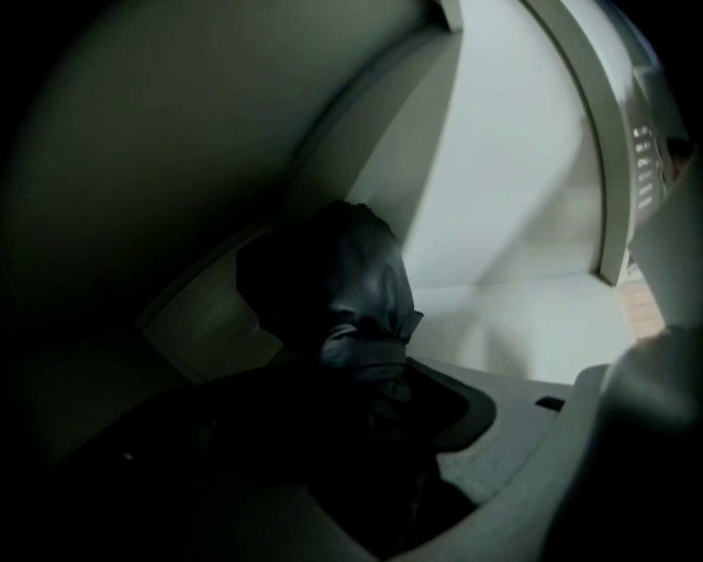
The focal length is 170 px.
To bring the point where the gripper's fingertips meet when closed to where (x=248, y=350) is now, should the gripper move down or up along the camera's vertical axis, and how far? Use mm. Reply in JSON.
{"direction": "down", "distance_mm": 68}

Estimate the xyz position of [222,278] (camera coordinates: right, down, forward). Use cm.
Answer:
(-21.5, -0.3, 23.3)

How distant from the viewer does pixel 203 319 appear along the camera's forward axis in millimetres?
206

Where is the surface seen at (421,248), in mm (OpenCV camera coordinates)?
(72, -33, 164)

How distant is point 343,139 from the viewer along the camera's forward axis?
0.123 meters

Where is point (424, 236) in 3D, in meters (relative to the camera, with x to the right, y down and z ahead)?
(0.070, -0.043, 0.152)

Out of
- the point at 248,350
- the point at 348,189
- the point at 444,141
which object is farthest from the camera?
the point at 248,350

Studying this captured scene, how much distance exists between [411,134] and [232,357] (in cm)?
36.4

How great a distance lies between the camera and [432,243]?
15.2cm

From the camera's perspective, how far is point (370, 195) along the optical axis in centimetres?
15.2

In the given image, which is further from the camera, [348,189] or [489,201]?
[348,189]

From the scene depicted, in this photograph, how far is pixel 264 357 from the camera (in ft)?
0.843

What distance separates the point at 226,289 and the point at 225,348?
98 mm

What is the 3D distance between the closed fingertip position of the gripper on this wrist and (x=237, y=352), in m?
0.245

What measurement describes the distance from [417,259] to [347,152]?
0.130 metres

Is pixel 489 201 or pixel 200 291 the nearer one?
pixel 489 201

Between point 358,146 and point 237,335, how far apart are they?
0.310 meters

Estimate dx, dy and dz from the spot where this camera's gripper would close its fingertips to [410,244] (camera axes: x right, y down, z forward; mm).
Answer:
(53, -91, 57)

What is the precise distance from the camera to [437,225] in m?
0.137

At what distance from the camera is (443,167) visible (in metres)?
0.101

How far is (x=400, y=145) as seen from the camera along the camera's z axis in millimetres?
105

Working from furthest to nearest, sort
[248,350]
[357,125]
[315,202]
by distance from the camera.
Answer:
[248,350] → [315,202] → [357,125]

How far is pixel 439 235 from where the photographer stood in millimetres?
142

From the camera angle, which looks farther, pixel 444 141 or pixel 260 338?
pixel 260 338

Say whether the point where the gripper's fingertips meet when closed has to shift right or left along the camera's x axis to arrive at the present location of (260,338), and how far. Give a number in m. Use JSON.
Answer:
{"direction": "left", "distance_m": 0.168}

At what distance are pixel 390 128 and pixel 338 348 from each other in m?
0.158

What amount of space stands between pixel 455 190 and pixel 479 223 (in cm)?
3.5
